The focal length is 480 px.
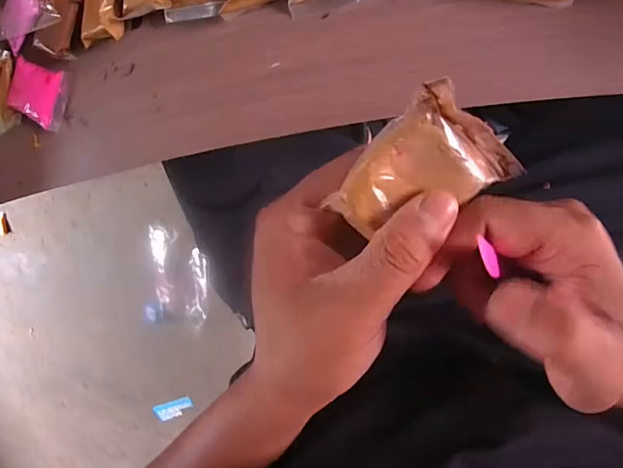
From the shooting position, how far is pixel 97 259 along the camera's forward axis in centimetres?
126.2

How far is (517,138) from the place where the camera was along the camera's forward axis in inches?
16.08

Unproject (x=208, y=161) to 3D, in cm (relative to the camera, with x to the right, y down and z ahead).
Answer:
(-10.0, -7.0, 45.7)

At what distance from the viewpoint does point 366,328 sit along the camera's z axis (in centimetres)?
19.0

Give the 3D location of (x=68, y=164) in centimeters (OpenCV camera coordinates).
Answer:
(-22.7, -6.5, 40.5)

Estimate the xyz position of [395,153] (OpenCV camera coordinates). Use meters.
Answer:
(0.033, -0.032, 0.184)

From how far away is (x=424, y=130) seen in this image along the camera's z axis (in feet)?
0.588

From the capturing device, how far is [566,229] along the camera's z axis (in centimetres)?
17.0

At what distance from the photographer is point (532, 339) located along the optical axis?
15.4cm

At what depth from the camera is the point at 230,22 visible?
1.062 feet

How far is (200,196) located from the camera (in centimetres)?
48.0

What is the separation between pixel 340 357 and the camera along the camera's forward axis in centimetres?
19.5
